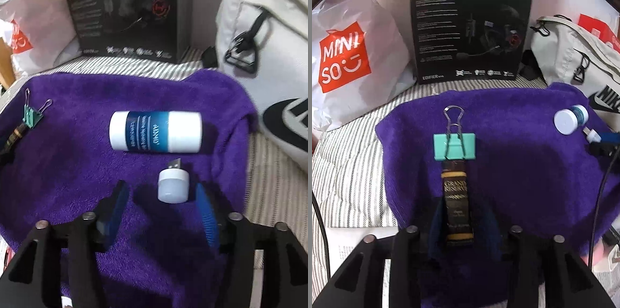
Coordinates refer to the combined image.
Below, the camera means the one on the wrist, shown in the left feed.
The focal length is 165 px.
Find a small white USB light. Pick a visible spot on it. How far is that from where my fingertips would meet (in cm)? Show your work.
Where the fingertips would meet: at (163, 187), depth: about 12.9 cm
Small white USB light: at (174, 186), depth: about 11.5 cm
Ahead = object depth - fingertip depth = 11.5 - 12.9 = -1.4 cm
Right of the fingertips: about 0.7 cm
Down from the fingertips: about -0.5 cm
Distance = sqrt(ahead^2 + right^2 + down^2) = sqrt((-1.4)^2 + 0.7^2 + (-0.5)^2) = 1.6 cm
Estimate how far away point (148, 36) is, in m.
0.219
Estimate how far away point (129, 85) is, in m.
0.173
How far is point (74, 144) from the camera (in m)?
0.163
